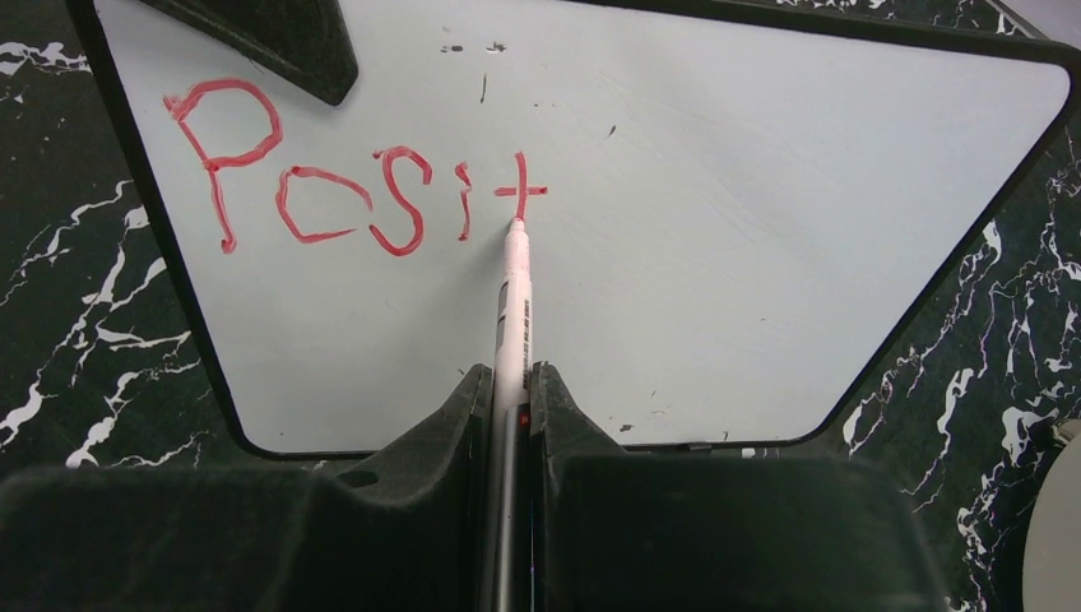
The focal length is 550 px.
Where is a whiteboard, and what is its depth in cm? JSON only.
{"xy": [771, 166], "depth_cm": 18.7}
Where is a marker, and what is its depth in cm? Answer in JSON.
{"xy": [511, 341], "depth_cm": 14.8}
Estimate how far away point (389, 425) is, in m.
0.254
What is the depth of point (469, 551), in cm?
8.8
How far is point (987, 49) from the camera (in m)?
0.167
